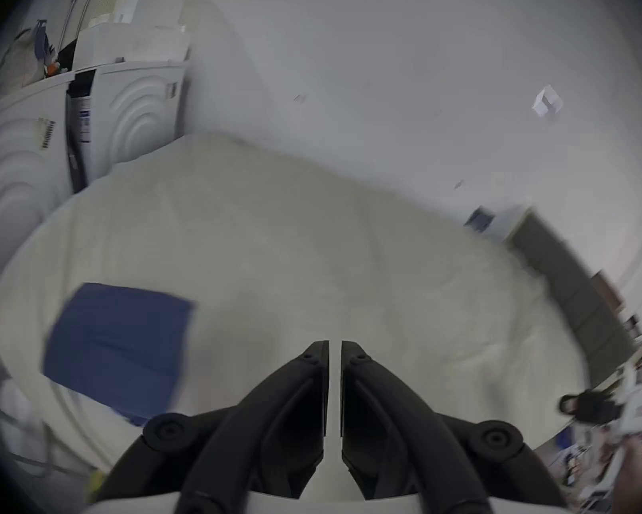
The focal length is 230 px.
range to the spot at pixel [501, 144]:
896 millimeters
spatial distance the spot at pixel [291, 209] to the spot at pixel [221, 179]:
232 millimeters
camera range to the spot at pixel [485, 325]:
513 millimeters
viewer distance to the spot at pixel [221, 179]:
596 millimeters
the spot at pixel [460, 172] distance to camera:
1047 millimeters
the spot at pixel [291, 209] depth value:
601 millimeters
distance from camera to the spot at pixel [448, 75]:
733 millimeters
true distance the spot at pixel [461, 351] to the spot at pixel [448, 75]:
1178 millimeters
